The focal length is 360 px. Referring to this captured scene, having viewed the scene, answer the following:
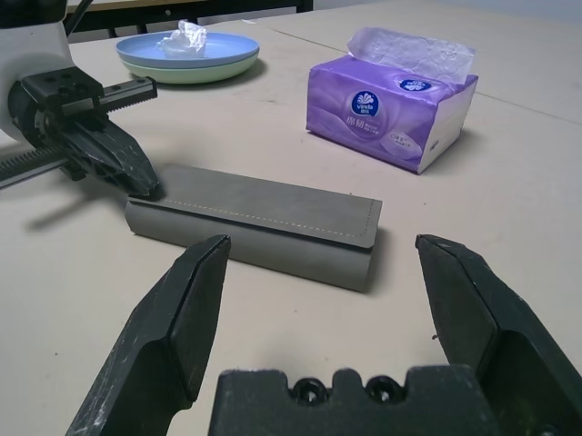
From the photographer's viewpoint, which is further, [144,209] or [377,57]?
[377,57]

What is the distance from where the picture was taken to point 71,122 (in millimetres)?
220

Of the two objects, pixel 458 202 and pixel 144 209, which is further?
pixel 458 202

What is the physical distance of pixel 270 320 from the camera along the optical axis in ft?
0.618

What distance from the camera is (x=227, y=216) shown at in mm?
207

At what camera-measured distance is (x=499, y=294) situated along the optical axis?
0.084 m

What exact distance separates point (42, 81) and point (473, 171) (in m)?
0.330

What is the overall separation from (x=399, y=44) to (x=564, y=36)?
2.248ft

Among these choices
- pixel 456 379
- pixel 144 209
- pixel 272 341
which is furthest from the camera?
pixel 144 209

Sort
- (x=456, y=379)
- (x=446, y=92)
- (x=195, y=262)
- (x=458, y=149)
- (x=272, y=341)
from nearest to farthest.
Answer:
1. (x=456, y=379)
2. (x=195, y=262)
3. (x=272, y=341)
4. (x=446, y=92)
5. (x=458, y=149)

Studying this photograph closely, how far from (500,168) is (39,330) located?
0.362 m

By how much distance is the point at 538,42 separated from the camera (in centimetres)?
70.1

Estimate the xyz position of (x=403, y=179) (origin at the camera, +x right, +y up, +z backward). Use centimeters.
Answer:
(9.9, 3.3, -30.0)

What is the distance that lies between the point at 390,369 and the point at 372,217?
0.267 feet

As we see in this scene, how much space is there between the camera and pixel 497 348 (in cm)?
7.7

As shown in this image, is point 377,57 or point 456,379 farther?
point 377,57

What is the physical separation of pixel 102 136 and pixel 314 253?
14.9 centimetres

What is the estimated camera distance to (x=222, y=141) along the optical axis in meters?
0.344

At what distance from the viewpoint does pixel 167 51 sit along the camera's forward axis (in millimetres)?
465

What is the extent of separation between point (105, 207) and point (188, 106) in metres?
0.190

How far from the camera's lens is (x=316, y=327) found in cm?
18.6

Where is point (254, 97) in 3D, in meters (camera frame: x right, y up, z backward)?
(-0.038, 0.148, -0.433)

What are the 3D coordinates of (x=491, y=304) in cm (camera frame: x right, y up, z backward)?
(4.7, -2.0, -8.1)
